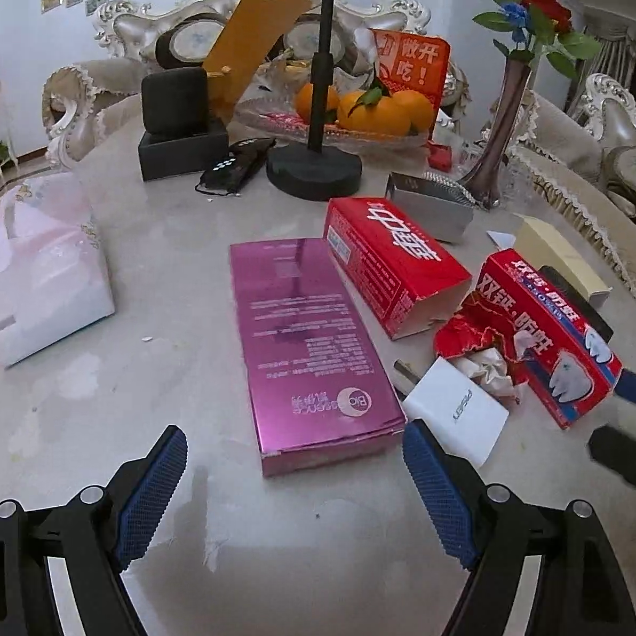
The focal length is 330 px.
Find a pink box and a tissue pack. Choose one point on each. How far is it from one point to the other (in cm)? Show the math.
Pink box: pixel (304, 342), depth ≈ 13.7 cm
Tissue pack: pixel (38, 277), depth ≈ 13.2 cm
Offset across the image ≈ 14.4 cm
Depth offset = 13.7 - 13.2 = 0.5 cm
Distance = √(offset across the image² + depth offset²) = √(14.4² + 0.5²) = 14.4 cm
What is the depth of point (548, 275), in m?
0.17
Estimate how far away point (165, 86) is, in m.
0.24
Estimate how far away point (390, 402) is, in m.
0.12
